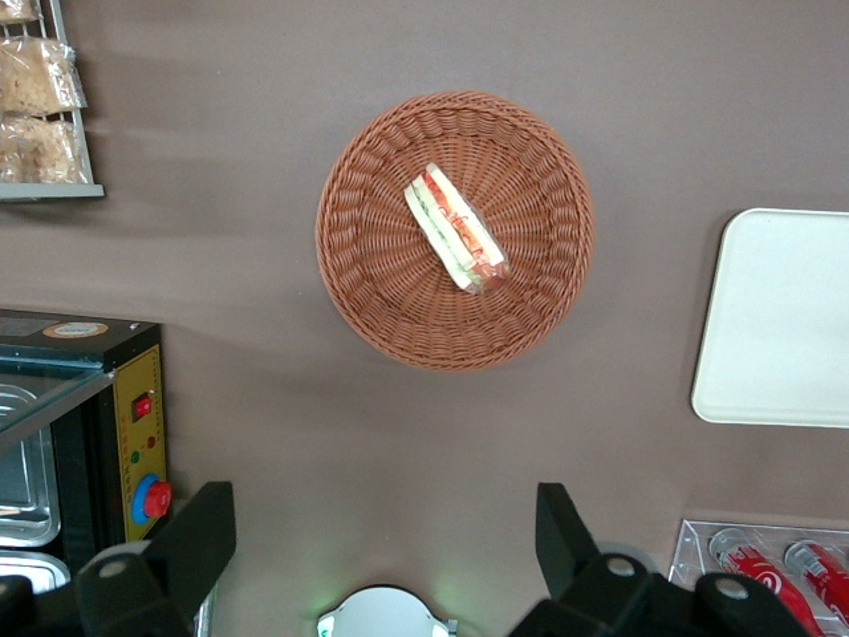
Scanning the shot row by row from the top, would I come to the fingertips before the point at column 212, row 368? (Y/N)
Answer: N.
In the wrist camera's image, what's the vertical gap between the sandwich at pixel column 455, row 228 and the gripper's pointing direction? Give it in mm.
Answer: Up 88 mm.
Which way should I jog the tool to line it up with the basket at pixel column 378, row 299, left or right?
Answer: Left.
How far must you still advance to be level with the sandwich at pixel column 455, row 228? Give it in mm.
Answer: About 352 mm.
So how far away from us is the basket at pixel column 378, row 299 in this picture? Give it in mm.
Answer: About 598 mm.
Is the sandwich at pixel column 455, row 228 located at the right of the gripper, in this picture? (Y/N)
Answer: Y.
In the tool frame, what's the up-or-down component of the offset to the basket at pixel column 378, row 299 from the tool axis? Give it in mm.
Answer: Up 10 mm.
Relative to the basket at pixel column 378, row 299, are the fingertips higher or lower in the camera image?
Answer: Lower.
